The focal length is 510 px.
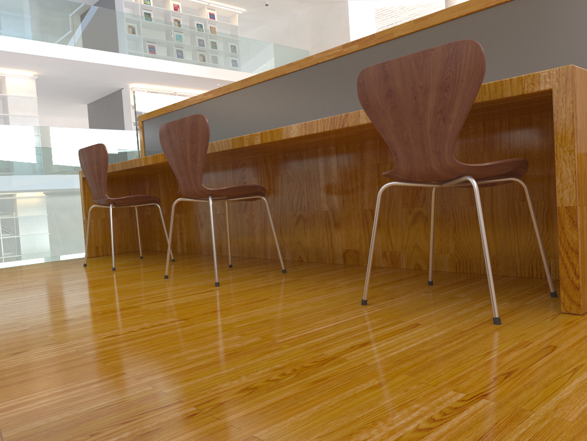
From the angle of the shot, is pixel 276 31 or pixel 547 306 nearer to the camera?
pixel 547 306

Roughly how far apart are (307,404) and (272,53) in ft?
36.5

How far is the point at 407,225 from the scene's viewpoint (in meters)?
2.13

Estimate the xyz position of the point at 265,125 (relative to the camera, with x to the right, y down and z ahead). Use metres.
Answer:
(-0.15, -0.52, 2.81)

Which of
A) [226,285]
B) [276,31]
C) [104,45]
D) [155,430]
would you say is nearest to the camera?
[155,430]

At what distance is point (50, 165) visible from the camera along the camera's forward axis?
342 centimetres

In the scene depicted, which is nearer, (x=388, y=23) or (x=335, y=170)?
(x=335, y=170)

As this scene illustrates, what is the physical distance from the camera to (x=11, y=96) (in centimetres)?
867

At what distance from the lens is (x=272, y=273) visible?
2.26m

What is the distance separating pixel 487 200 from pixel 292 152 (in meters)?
1.05

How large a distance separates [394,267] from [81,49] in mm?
7819

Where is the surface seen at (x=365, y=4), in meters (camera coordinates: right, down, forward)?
(1.58, -4.72, 11.16)

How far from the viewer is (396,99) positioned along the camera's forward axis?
1.38 metres

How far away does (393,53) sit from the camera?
2165mm

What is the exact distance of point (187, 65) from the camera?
963 centimetres

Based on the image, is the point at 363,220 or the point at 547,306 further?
the point at 363,220

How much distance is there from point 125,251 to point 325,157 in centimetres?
196

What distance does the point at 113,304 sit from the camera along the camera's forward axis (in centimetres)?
177

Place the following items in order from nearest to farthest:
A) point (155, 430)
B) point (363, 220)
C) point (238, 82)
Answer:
point (155, 430), point (363, 220), point (238, 82)

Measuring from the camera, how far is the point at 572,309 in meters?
1.26

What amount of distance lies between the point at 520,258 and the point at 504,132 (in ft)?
1.47

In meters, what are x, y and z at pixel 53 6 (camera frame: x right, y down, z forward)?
(-3.83, -3.40, 8.09)

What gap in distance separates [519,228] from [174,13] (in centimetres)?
1063
